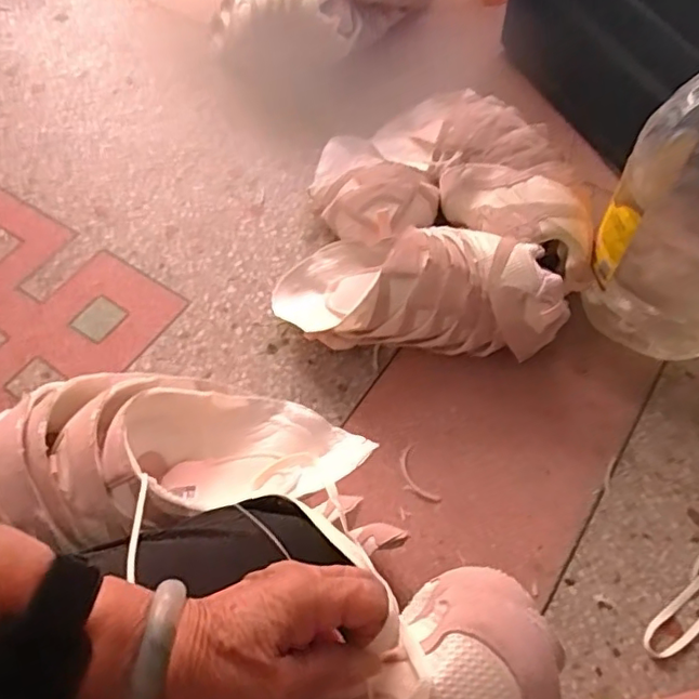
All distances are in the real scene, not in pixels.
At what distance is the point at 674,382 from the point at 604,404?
0.325 feet

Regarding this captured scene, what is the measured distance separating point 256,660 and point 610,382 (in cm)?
67.0

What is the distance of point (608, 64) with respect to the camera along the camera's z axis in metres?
0.924

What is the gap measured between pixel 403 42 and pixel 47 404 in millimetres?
948

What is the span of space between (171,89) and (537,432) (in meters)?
0.876

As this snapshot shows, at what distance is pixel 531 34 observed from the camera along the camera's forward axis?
1.067 metres

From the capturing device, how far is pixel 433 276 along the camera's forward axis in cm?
73.9

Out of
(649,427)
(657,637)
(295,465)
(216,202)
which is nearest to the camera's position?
(295,465)

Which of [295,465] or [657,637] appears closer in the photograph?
[295,465]

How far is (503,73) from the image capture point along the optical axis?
1.121 metres

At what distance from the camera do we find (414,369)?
836 mm

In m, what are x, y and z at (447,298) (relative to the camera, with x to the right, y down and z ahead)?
(0.120, -0.063, 0.766)

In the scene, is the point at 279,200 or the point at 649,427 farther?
the point at 279,200

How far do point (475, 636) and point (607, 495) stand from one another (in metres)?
0.487

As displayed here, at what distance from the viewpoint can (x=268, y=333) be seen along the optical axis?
2.859 ft

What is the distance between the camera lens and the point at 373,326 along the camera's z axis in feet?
2.548

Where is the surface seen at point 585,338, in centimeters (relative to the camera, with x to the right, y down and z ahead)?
(31.5, -1.5, 83.3)

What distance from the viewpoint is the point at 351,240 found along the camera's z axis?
86.0cm

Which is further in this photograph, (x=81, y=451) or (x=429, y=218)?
(x=429, y=218)

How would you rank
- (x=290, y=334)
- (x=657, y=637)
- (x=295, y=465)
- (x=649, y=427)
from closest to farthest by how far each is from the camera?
(x=295, y=465), (x=657, y=637), (x=649, y=427), (x=290, y=334)

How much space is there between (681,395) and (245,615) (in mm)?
705

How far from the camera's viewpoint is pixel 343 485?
756 mm

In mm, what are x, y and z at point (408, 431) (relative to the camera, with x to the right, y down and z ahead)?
(75, 103, 792)
